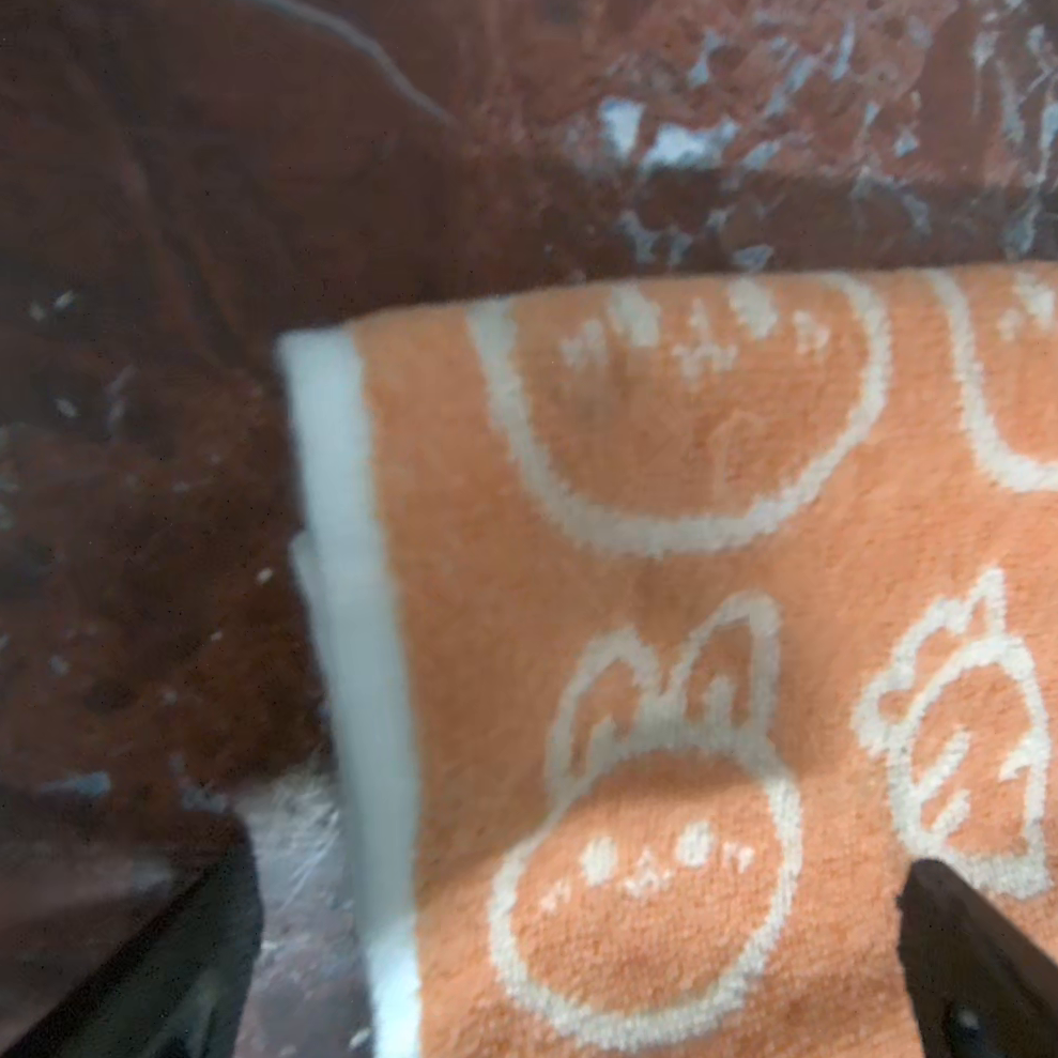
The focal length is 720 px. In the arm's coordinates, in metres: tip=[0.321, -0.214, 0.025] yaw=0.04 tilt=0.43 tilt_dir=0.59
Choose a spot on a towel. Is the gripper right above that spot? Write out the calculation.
Towel: at (795, 582)
Going straight down, the gripper lands at: (559, 893)
Gap right in the image ≈ 0.033 m
Gap up in the image ≈ 0.039 m
Image right, in the arm's axes = (cos(yaw), sin(yaw)) = (cos(0.04), sin(0.04)) = (0.999, 0.040)
Image up, in the arm's axes = (-sin(yaw), cos(yaw)) = (-0.040, 0.999)
Move = gap right × image right + gap up × image up = 0.033 × (0.999, 0.040) + 0.039 × (-0.040, 0.999) = (0.031, 0.040) m
Target = tip + move = (0.321, -0.214) + (0.031, 0.040) = (0.352, -0.174) m
Distance to move = √(0.031² + 0.040²) = 0.051 m
Lined up (within 0.02 m)? 0.051 ≥ 0.02, so no
